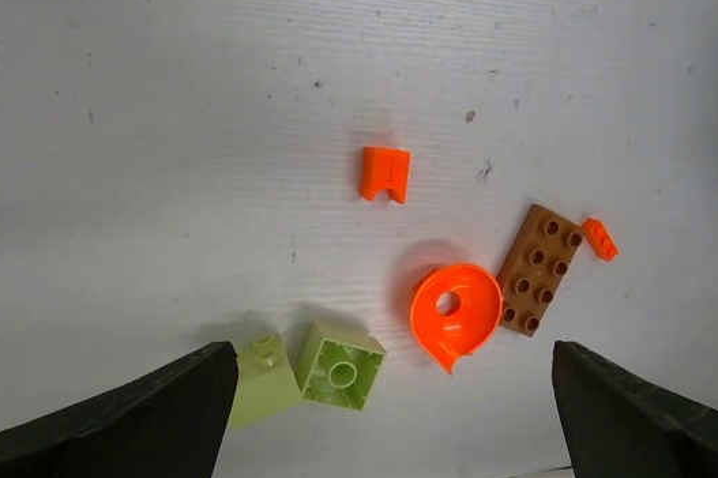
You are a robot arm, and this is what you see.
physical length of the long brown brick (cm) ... 6.2
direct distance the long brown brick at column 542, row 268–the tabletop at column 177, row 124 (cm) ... 17.9
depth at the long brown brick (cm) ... 27.2
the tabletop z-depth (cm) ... 20.4
